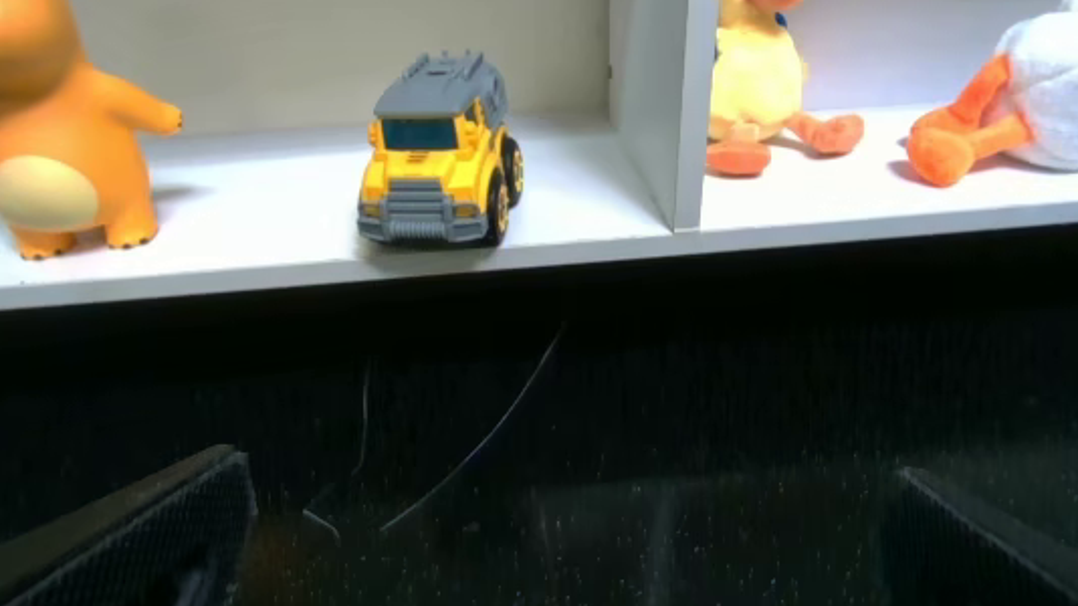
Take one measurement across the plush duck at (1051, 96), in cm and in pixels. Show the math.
Real span ~ 7.4 cm
Edge pixels: (1044, 14), (1058, 167)
Apparent span = sqrt((1058 - 1044)**2 + (167 - 14)**2) = 154 px
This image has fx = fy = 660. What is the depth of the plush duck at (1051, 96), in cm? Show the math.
Distance = focal length * real span / apparent span = 660 * 7.4 / 154 = 31.7 cm
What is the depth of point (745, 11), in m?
0.343
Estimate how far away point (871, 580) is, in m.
0.248
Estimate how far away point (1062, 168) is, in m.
0.325
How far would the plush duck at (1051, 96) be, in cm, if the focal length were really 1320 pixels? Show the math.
Distance = focal length * real span / apparent span = 1320 * 7.4 / 154 = 63.4 cm
